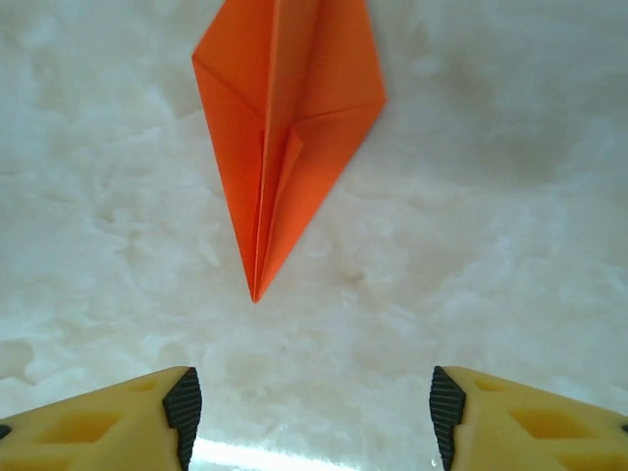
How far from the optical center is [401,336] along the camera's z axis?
0.723 feet

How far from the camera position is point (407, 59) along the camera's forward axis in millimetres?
223

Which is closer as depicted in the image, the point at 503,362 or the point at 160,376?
the point at 160,376

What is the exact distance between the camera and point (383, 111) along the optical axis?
22.3 cm

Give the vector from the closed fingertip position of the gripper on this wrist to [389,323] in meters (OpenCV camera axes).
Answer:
(0.042, 0.013, 0.128)

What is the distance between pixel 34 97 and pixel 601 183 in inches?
13.43

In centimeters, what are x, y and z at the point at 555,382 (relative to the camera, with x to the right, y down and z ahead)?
(13.6, 8.0, 21.4)

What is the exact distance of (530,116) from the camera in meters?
0.22

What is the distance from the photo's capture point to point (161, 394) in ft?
0.25

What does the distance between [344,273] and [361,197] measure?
1.76 inches

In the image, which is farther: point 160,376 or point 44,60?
point 44,60

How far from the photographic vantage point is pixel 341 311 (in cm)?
22.3

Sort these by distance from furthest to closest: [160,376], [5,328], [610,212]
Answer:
[5,328], [610,212], [160,376]

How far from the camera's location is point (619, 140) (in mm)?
215

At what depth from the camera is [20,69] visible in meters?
0.24

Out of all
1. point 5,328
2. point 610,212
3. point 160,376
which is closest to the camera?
point 160,376

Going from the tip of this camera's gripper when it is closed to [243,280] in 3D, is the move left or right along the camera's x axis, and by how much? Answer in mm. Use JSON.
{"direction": "left", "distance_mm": 42}

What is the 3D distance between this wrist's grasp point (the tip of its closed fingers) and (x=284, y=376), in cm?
13.9

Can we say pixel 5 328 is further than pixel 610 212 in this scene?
Yes

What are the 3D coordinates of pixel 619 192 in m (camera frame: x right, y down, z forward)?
(0.171, -0.026, 0.214)

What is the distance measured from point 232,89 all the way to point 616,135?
21.8 cm

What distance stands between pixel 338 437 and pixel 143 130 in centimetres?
21.5

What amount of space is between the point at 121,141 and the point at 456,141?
200 mm

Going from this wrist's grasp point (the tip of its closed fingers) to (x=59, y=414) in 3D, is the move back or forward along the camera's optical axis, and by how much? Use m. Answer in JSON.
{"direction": "back", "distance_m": 0.025}

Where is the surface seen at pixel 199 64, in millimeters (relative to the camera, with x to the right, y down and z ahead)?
(-63, -97, 212)

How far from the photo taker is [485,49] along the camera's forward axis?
22.0 cm

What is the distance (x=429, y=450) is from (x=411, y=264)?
4.20 inches
